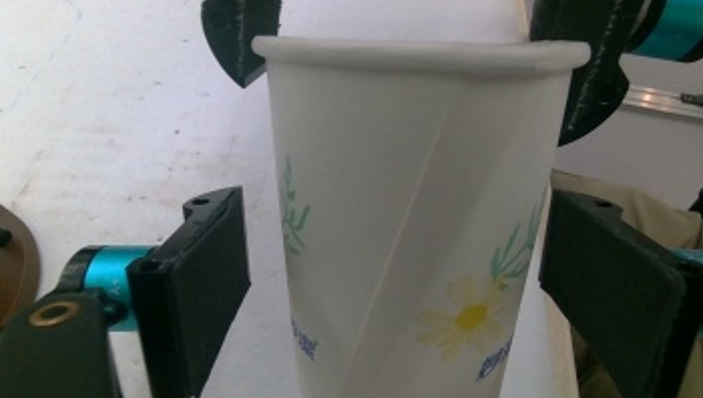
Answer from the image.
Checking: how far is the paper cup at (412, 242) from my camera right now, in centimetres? about 6.3 centimetres
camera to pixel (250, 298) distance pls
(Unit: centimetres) about 19.1 centimetres
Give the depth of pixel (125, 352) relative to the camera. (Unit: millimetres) about 177 millimetres
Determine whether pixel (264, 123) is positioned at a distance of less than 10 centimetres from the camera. nope
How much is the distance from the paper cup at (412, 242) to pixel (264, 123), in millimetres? about 204 millimetres
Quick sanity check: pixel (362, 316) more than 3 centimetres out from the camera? yep
